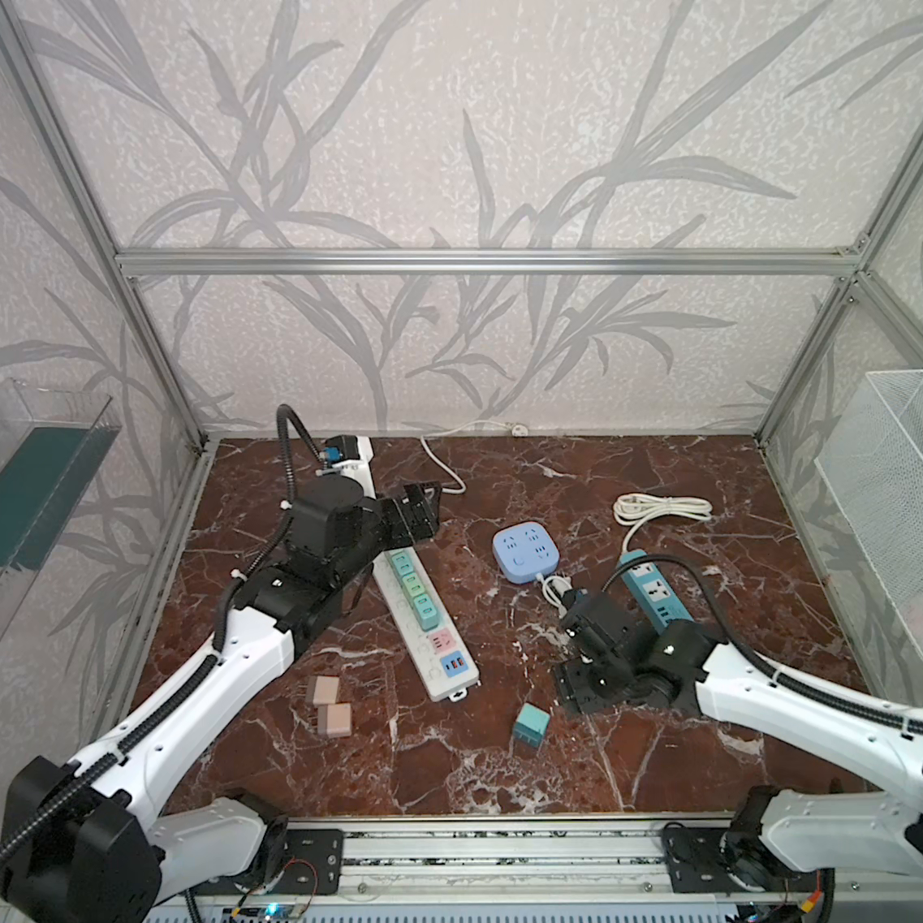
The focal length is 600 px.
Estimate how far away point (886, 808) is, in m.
0.524
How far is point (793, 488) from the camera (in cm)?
121.4
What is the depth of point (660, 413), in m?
1.269
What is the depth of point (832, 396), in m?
1.089
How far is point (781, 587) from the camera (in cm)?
102.2
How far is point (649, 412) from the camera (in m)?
1.268
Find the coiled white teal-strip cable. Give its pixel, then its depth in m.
(632, 509), 1.099 m
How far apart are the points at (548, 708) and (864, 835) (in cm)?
42.3
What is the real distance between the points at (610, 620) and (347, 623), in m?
0.484
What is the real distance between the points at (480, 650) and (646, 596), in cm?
28.7
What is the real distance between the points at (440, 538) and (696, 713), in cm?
58.7
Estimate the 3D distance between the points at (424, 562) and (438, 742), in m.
0.292
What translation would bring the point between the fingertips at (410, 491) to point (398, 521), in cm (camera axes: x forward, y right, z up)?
-10.1, -0.6, -3.4
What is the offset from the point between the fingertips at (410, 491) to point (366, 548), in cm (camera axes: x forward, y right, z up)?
-13.2, -3.8, -6.2
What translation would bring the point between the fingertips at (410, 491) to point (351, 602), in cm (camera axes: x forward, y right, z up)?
-9.2, -6.2, -13.0
